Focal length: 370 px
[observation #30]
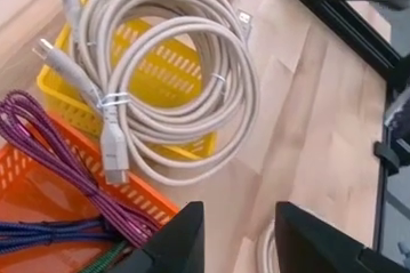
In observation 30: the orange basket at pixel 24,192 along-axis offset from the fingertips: 164 millimeters.
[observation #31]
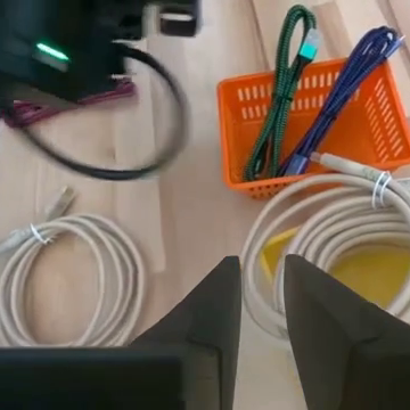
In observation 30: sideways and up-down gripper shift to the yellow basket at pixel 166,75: Left 55 millimeters, up 4 millimeters.
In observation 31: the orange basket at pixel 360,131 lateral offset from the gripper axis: Right 117 millimeters.
